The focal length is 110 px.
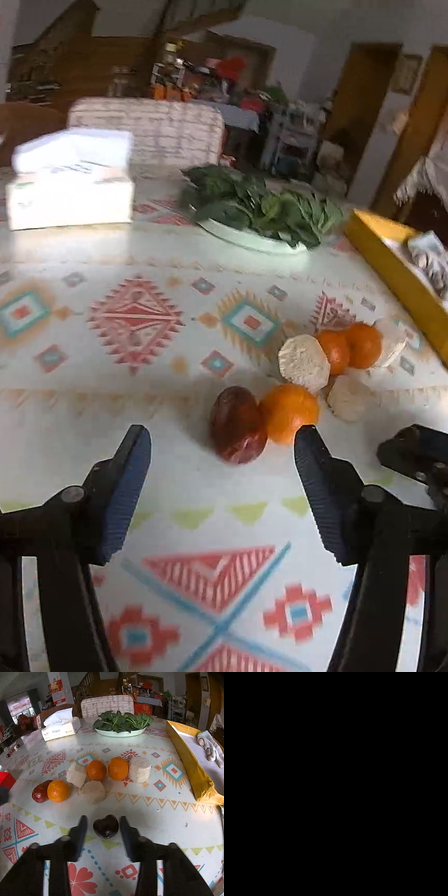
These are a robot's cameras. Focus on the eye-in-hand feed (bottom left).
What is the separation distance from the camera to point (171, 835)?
107 millimetres

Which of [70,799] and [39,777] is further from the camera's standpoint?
[39,777]

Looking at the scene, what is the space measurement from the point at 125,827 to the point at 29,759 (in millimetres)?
363

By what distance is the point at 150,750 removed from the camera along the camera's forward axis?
22.8cm

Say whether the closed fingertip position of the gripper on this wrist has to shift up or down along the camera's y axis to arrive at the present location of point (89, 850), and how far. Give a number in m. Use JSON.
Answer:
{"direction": "down", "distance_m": 0.033}

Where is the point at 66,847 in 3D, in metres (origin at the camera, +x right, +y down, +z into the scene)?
(-0.033, 0.048, 0.064)

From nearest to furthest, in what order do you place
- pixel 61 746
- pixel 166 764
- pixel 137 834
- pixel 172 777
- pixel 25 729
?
1. pixel 137 834
2. pixel 172 777
3. pixel 166 764
4. pixel 61 746
5. pixel 25 729

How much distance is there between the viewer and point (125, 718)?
243mm

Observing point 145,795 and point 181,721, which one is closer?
point 145,795

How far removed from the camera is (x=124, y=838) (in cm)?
8.6

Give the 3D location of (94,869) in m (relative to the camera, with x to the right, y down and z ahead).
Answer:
(-0.018, 0.094, 0.088)

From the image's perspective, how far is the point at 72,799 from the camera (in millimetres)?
154

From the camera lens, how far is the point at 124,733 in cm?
26.3

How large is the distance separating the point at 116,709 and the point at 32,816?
82.9cm

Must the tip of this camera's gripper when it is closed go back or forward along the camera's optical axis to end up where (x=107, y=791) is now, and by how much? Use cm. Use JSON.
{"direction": "forward", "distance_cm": 3.4}

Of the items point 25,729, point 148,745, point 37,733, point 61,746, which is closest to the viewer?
point 148,745

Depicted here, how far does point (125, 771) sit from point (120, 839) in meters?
0.092

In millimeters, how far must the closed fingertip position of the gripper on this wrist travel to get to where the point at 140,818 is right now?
47

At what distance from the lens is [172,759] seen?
20.6cm

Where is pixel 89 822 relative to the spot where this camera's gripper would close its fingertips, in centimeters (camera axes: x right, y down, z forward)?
(-1.8, 0.5, 0.2)

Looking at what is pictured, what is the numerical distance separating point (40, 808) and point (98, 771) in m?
0.117

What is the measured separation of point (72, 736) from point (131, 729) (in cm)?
20.3

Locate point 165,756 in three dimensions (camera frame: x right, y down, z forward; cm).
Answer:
(12.2, -6.3, 21.2)

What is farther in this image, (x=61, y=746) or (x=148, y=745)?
(x=61, y=746)

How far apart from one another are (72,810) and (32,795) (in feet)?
0.243

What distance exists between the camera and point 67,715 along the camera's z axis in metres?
0.304

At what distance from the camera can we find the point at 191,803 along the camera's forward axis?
13.2 centimetres
